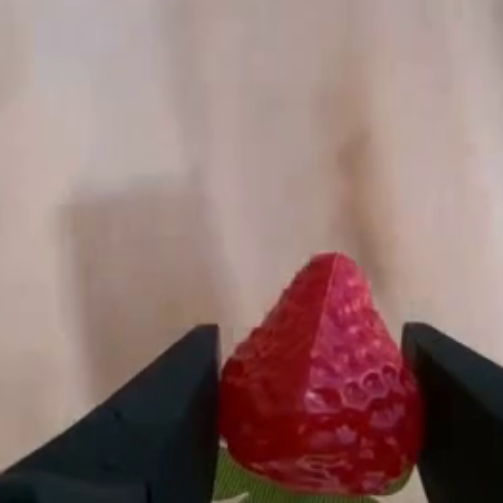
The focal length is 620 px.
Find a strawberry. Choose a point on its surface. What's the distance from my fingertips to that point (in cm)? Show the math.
Where the fingertips would meet: at (311, 352), depth ≈ 10.9 cm
Strawberry: at (318, 387), depth ≈ 8.5 cm
Ahead = object depth - fingertip depth = 8.5 - 10.9 = -2.4 cm
Right of the fingertips ≈ -0.1 cm
Down from the fingertips ≈ 0.1 cm
Distance = √(ahead² + right² + down²) = √((-2.4)² + (-0.1)² + 0.1²) = 2.4 cm
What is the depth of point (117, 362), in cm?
17.0
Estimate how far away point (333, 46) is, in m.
0.187
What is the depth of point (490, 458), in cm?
7.2
